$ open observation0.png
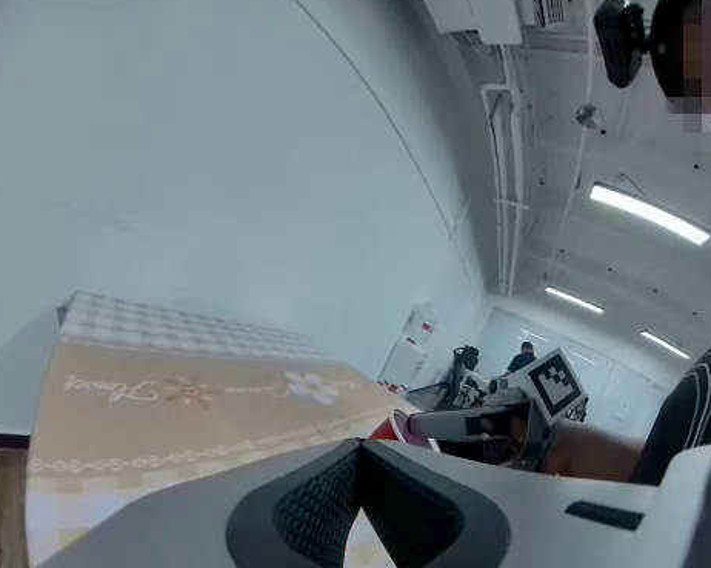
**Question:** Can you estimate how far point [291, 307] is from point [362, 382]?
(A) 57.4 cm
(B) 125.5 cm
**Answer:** (A) 57.4 cm

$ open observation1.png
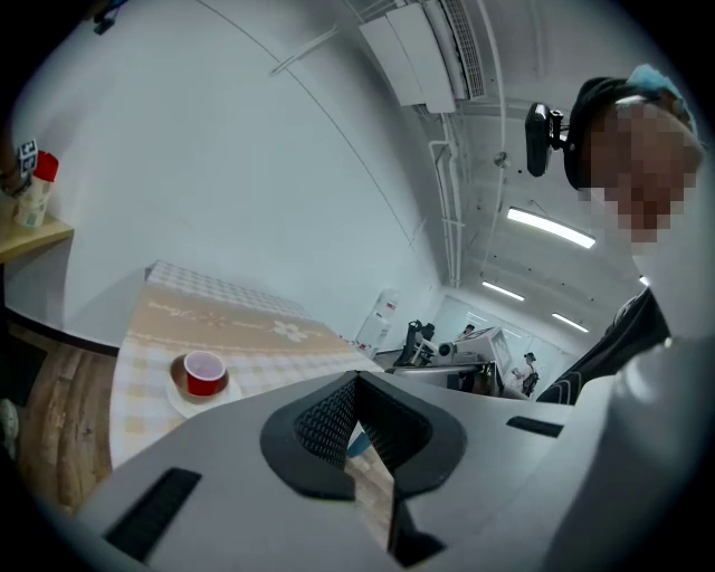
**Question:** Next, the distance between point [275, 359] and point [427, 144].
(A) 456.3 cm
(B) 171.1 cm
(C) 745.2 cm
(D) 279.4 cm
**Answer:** (D) 279.4 cm

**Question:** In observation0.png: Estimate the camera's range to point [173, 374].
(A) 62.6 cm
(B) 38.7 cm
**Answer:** (B) 38.7 cm

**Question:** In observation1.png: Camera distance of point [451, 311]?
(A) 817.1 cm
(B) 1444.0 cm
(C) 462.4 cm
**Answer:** (C) 462.4 cm

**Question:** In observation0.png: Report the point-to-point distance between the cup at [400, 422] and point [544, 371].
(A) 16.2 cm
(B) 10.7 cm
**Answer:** (A) 16.2 cm

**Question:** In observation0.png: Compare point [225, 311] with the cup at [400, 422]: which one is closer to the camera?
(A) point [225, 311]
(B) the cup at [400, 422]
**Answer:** (B) the cup at [400, 422]

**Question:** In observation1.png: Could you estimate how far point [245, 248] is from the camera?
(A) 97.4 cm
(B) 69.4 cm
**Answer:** (A) 97.4 cm

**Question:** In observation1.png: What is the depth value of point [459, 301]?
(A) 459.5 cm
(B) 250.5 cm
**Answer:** (A) 459.5 cm

